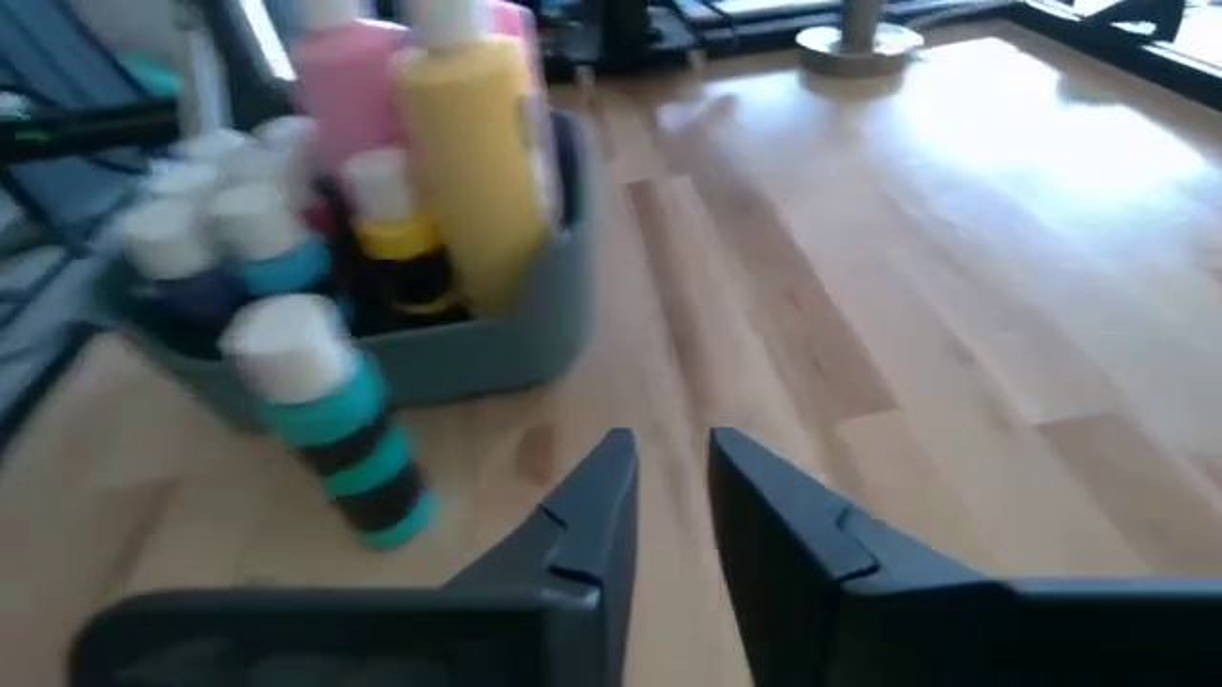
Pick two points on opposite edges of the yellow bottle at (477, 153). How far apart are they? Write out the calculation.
Real size ≈ 5.0 cm
Edge pixels: (417, 167), (542, 139)
Size in the image = √((542 − 417)² + (167 − 139)²) = 128 px
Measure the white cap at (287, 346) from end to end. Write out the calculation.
Real size ≈ 3.3 cm
Edge pixels: (266, 299), (310, 399)
Size in the image = √((310 − 266)² + (399 − 299)²) = 109 px
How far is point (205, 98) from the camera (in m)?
0.501
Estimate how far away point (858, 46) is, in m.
0.530
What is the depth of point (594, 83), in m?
0.584
